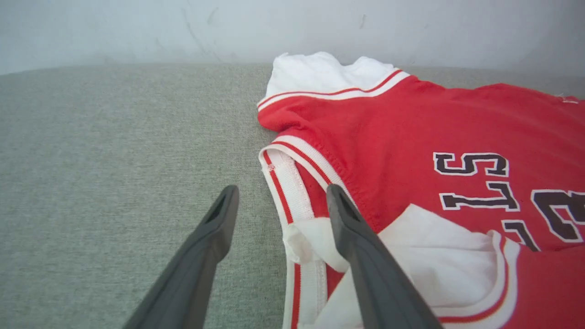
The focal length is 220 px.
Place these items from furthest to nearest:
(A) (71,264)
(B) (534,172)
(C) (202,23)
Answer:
(C) (202,23)
(B) (534,172)
(A) (71,264)

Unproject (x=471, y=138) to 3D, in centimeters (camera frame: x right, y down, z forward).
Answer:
(16.2, -1.8, 19.7)

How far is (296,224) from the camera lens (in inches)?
5.57

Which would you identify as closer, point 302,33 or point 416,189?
point 416,189

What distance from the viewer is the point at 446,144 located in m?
0.191

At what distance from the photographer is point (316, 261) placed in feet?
0.433

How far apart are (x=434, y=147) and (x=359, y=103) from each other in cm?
7.4

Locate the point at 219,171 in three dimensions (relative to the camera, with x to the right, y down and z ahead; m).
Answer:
(-0.054, 0.010, 0.169)

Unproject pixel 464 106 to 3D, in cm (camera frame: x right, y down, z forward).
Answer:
(17.3, -5.1, 21.8)

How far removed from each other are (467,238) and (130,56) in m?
0.517

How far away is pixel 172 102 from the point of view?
218 millimetres

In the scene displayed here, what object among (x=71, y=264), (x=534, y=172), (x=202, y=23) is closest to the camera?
(x=71, y=264)

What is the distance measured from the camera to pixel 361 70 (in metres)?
0.247

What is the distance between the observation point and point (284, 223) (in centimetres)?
14.4

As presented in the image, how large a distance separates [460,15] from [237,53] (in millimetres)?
372

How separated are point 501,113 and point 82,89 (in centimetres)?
43.3

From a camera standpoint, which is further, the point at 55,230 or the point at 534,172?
the point at 534,172

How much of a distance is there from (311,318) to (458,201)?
0.130 meters

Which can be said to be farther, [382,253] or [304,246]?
[304,246]

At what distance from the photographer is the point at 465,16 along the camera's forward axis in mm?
348

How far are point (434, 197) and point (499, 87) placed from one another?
180 mm

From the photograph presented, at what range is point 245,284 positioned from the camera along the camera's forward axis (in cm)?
12.6

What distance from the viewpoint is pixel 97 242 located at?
0.135m
